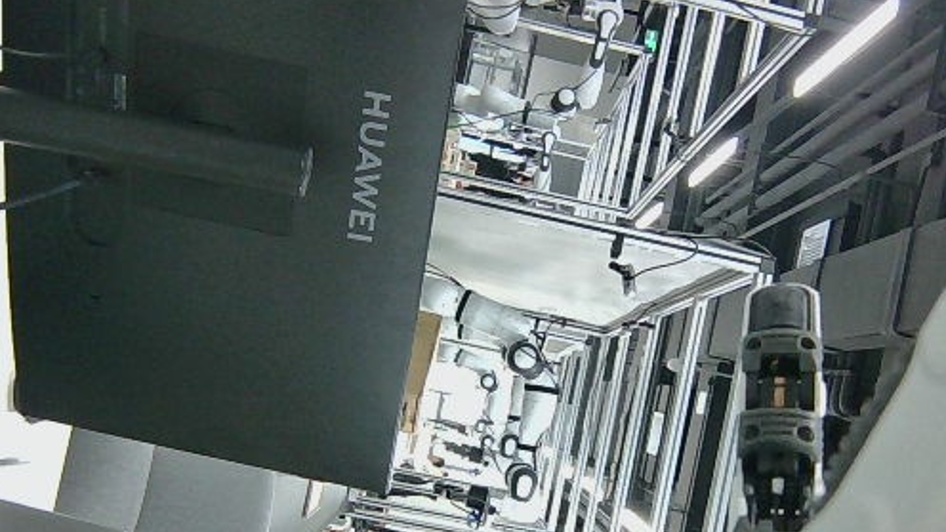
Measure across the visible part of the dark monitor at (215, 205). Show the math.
Actual size ≈ 29.9 cm
Endpoints: (37, 203), (432, 208)
Size in the image = √((432 - 37)² + (208 - 203)²) = 395 px
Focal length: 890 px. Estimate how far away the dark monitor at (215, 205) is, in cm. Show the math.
Depth = focal length · actual size / size in the image = 890 · 29.9 / 395 = 67.4 cm
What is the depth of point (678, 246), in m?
2.199
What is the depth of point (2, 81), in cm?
63.8
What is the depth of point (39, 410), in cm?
74.5
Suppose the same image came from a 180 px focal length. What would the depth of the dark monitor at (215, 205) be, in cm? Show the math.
Depth = focal length · actual size / size in the image = 180 · 29.9 / 395 = 13.6 cm
